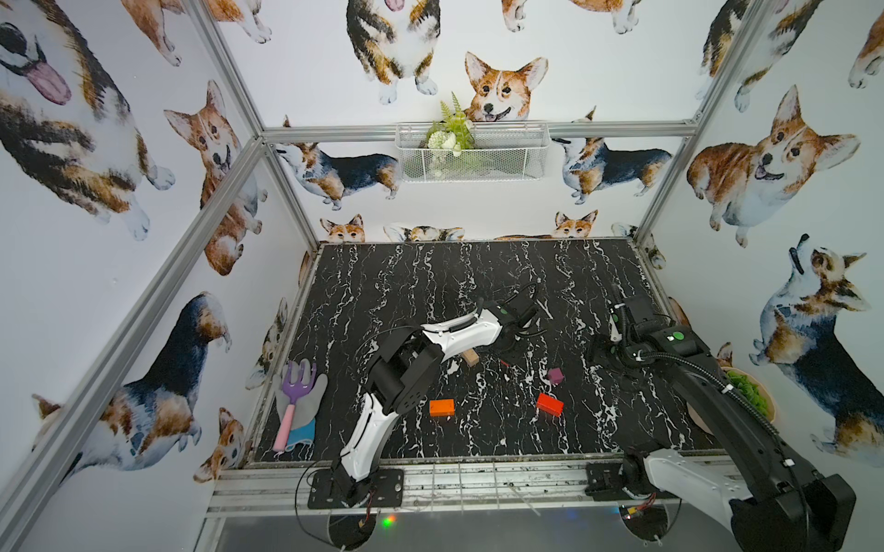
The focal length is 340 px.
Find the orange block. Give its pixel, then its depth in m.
(439, 408), 0.851 m
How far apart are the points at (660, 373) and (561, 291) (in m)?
0.567
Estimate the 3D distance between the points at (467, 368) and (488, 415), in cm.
13.6
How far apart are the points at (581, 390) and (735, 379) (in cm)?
34.0
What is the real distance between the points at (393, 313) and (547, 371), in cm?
47.7
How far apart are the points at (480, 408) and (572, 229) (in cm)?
72.6
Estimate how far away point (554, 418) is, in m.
0.852
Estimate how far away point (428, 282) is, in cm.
112.9
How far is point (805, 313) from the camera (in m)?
0.688
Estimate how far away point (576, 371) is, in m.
0.929
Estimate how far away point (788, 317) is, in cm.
72.2
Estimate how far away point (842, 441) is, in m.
0.618
